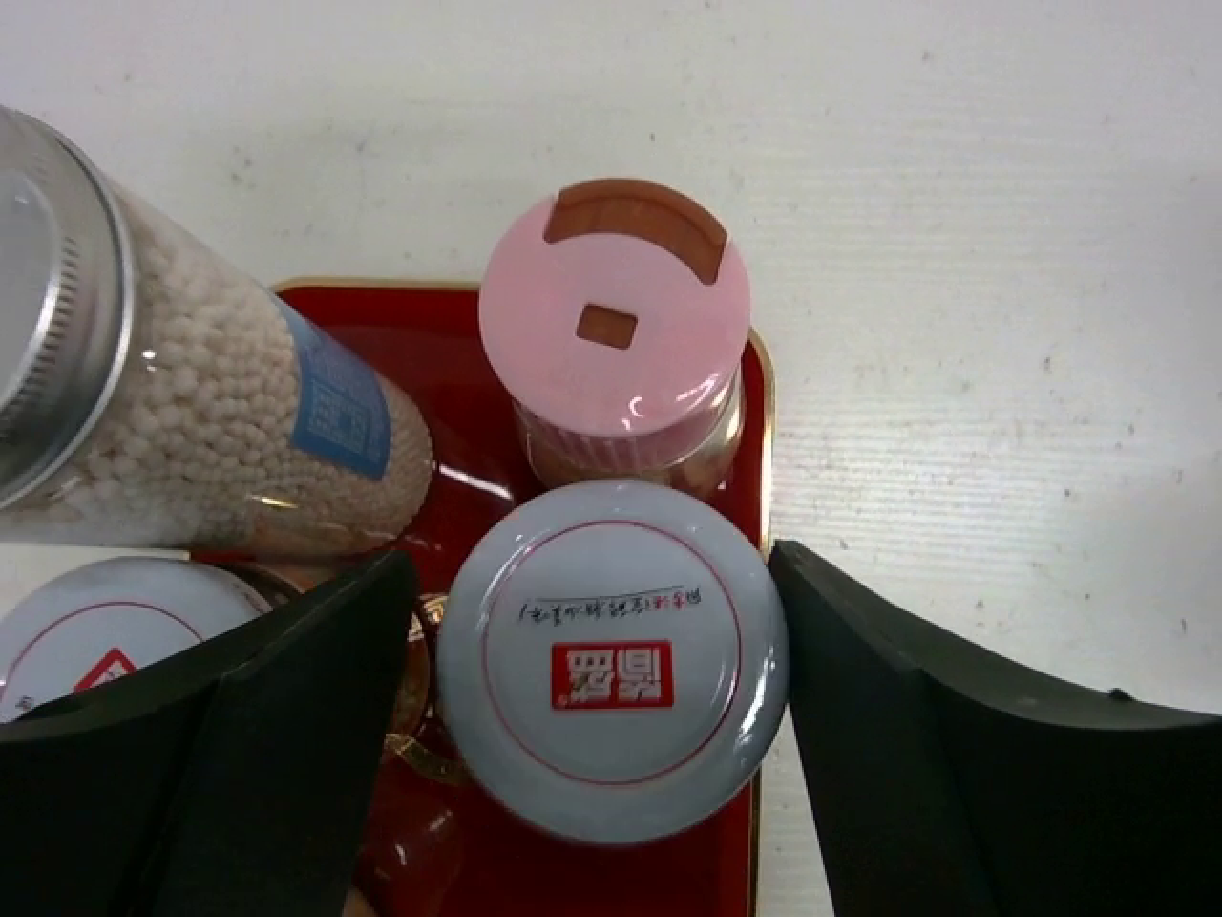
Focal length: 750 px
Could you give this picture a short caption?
A robot gripper reaches for one of several lidded containers gathered on a shiny red tray.
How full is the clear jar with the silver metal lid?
It looks mostly full of small pale beads or pellets.
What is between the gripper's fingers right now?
A container with a round white lid
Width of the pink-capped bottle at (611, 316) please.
4.4 cm
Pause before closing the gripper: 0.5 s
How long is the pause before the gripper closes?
0.5 s
